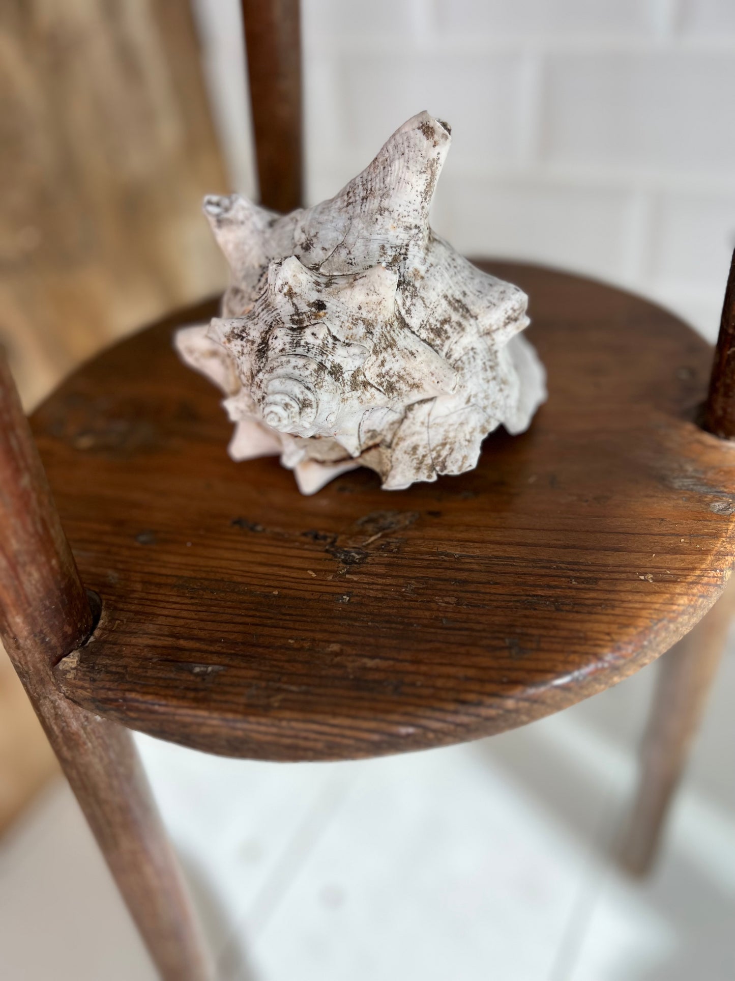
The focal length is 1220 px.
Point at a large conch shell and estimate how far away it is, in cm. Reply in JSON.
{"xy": [363, 330], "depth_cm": 51.7}
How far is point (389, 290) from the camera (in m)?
0.511
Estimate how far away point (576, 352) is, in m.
0.666
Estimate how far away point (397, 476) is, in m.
0.559
